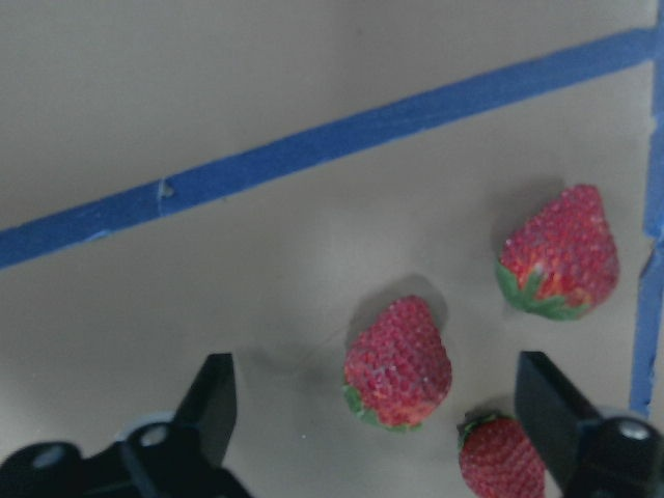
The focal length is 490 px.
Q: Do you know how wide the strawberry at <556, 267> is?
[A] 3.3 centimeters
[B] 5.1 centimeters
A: [A] 3.3 centimeters
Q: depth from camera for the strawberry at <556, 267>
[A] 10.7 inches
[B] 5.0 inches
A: [B] 5.0 inches
